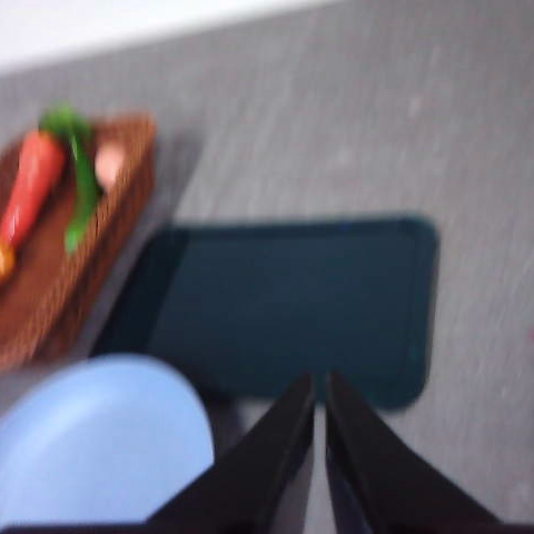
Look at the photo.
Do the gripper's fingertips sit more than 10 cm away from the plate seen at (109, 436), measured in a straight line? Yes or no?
Yes
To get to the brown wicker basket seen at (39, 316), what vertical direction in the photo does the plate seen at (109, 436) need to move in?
up
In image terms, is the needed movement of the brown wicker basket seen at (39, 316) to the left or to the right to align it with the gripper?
right
